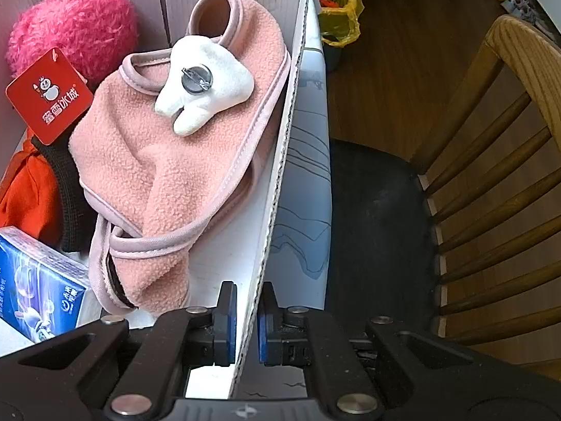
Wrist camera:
> Interpolating halfway from the white tooth-shaped plush at (x=206, y=87) toward the curved-back wooden chair at (x=557, y=174), is the new point to the right or left of where you started?
right
> For the curved-back wooden chair at (x=557, y=174) and the white tooth-shaped plush at (x=206, y=87) to be equally far from the camera by moving only the curved-back wooden chair at (x=557, y=174), should the curved-back wooden chair at (x=557, y=174) go away from the camera or toward the camera?
toward the camera
> From the camera's view, would pushing the white tooth-shaped plush at (x=206, y=87) on its left side make it slide toward the curved-back wooden chair at (x=557, y=174)?
yes
> If a robot cleared objects in order of distance from the camera, farthest first, would the curved-back wooden chair at (x=557, y=174) be cleared before the white tooth-shaped plush at (x=206, y=87)?
yes
> Taking image rows numbered from the bottom, is the row of the curved-back wooden chair at (x=557, y=174) minus the row of the white tooth-shaped plush at (x=206, y=87) negative or positive?
negative
